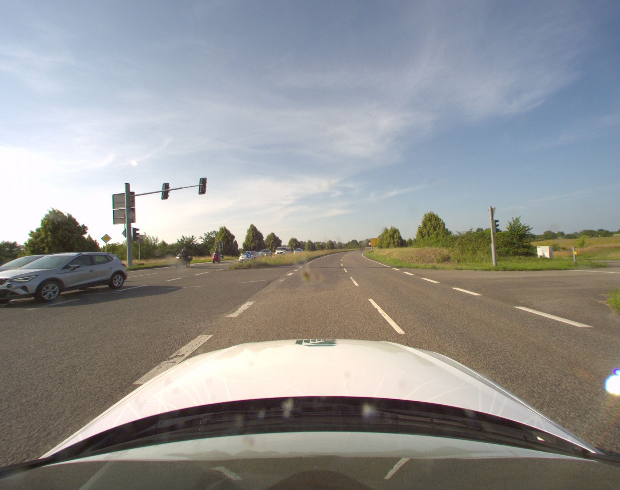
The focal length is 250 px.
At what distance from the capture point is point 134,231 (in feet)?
71.0

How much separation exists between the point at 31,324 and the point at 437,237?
30.9m

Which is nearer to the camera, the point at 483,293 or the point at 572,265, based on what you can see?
the point at 483,293

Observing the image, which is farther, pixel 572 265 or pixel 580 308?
pixel 572 265

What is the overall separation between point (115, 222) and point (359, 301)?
2428 cm

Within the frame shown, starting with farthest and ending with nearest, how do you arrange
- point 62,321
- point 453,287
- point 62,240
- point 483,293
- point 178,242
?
point 178,242 > point 62,240 > point 453,287 > point 483,293 > point 62,321

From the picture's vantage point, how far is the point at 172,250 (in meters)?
65.2

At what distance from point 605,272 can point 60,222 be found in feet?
162

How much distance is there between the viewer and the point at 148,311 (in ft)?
21.3

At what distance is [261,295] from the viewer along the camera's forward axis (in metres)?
8.47

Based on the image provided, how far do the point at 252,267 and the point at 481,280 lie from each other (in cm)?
1524

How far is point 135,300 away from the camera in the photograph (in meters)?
7.87

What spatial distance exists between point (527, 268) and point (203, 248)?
229 ft

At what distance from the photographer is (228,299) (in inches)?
311

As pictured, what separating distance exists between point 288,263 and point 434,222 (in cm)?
2442

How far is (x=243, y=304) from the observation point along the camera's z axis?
713 cm

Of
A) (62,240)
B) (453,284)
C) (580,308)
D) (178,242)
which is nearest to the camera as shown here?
(580,308)

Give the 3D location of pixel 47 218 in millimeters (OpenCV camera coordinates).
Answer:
(-31988, -3136, 30871)

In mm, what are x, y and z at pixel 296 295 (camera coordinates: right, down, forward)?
(-427, 1649, 8256)

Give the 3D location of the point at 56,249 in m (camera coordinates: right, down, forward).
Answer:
(-29.78, 0.54, 29.70)

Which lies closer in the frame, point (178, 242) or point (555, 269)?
point (555, 269)

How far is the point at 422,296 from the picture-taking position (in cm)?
779

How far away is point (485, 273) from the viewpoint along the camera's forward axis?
46.4ft
